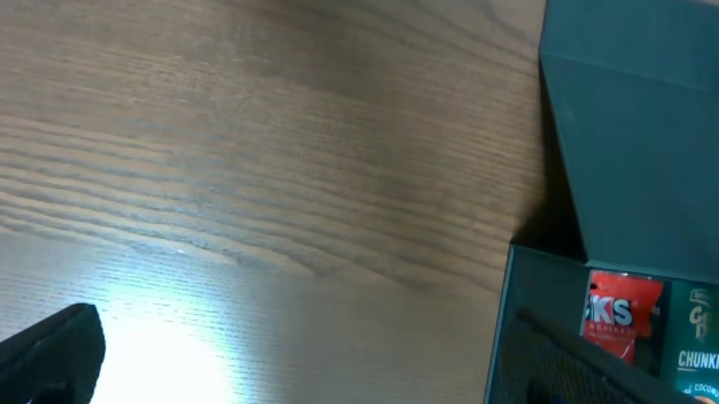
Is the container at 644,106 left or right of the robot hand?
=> Right
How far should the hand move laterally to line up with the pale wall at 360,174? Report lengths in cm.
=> I'd need a view that shows the pale wall, and this one doesn't.
